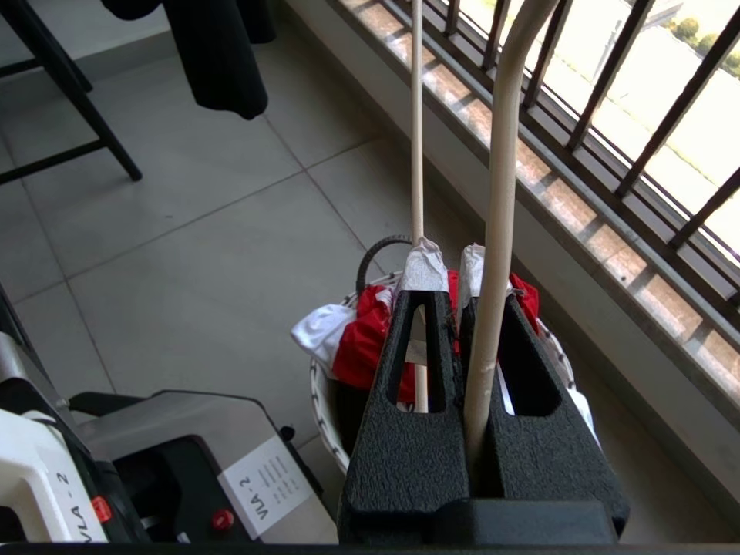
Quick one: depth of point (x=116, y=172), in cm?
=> I'd estimate 132.3 cm.
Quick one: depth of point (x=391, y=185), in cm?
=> I'd estimate 128.3 cm.
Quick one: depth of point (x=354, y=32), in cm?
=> I'd estimate 121.7 cm.
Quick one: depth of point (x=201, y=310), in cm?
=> I'd estimate 112.3 cm.
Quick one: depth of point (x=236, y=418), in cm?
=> I'd estimate 75.1 cm.
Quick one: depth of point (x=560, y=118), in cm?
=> I'd estimate 93.0 cm.
